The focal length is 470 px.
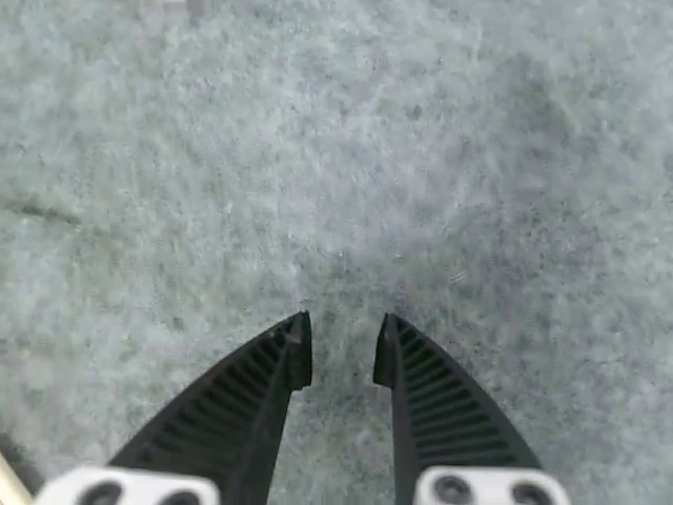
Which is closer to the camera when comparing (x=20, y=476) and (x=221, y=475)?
(x=221, y=475)

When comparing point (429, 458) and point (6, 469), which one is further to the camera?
point (6, 469)

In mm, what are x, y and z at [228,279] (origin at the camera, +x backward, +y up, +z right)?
(-142, -8, -35)

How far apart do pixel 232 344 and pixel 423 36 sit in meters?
0.116

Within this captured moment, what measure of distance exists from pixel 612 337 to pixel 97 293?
15.6 cm

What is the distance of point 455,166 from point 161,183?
9.2cm

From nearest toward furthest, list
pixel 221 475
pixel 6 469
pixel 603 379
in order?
pixel 221 475 < pixel 6 469 < pixel 603 379

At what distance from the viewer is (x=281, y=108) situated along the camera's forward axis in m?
0.150

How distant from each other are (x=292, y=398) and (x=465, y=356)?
5.3 centimetres

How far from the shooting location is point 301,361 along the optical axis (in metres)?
0.116

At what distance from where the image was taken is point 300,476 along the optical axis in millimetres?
135

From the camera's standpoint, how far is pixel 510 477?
0.075 meters

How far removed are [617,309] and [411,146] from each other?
83 millimetres

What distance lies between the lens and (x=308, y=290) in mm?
143

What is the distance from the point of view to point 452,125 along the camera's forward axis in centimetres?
15.5

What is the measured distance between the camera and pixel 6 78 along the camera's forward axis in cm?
14.3

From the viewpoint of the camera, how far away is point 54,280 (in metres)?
0.136

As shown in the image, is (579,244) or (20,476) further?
(579,244)

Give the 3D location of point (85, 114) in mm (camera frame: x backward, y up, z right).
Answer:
(-144, 42, -79)

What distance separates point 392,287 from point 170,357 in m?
0.068

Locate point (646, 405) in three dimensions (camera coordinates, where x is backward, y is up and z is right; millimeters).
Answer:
(-148, -47, 93)

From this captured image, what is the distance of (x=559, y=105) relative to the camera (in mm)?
158

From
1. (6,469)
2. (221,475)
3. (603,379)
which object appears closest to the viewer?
(221,475)
